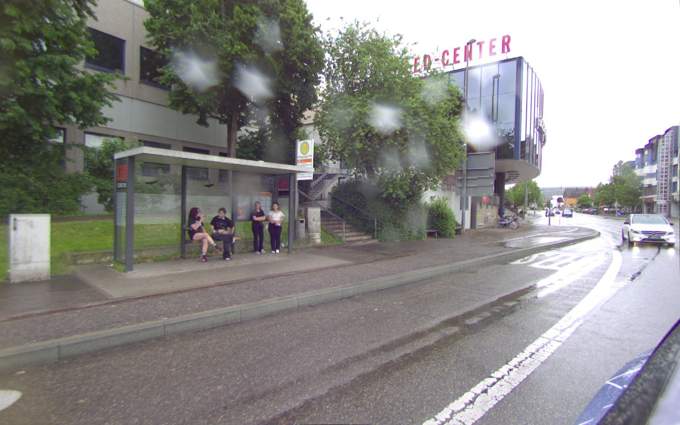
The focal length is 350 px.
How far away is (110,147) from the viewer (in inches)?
532

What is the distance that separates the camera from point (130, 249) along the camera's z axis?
7433 mm

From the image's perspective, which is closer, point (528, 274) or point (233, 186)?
point (528, 274)

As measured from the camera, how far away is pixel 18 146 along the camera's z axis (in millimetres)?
11437

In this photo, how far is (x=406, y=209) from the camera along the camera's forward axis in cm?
1592

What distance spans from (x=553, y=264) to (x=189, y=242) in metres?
10.1

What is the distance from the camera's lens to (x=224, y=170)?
32.7ft

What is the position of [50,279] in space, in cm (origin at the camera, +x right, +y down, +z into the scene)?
(-521, 126, 642)

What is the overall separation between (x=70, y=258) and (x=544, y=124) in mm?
31244

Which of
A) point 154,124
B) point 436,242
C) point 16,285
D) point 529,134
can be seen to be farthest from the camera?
point 529,134

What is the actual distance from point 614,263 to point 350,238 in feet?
27.6

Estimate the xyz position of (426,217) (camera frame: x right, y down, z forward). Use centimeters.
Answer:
(447, 41, 1725)

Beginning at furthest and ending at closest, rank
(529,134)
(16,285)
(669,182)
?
(669,182)
(529,134)
(16,285)

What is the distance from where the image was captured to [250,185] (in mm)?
10613

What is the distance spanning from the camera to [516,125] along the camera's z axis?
24684mm

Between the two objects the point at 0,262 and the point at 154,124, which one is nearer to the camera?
the point at 0,262

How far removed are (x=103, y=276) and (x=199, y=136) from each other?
15291 millimetres

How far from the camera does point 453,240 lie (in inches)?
673

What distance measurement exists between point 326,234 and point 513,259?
666cm

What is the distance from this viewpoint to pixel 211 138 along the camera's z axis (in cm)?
2156

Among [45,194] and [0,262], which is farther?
[45,194]

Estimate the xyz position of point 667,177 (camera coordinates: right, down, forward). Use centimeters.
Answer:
(6862, -621, 7277)

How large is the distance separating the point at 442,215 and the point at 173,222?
48.3 feet
